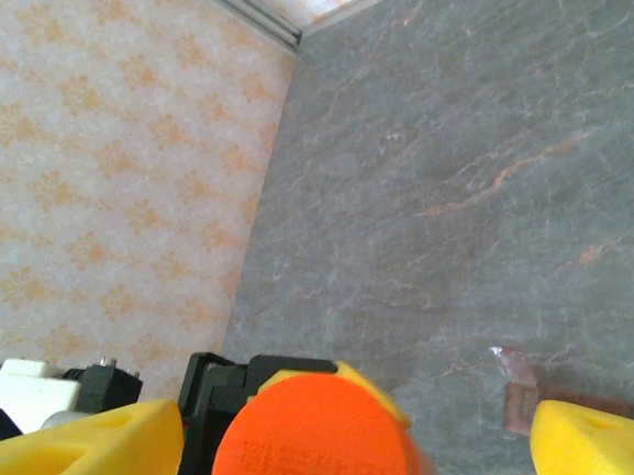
the orange cap seen at (308,466) in-plane end effector correction: 12 millimetres to the left, 20 millimetres down
the orange cap seen at (308,466) observed depth: 106 millimetres
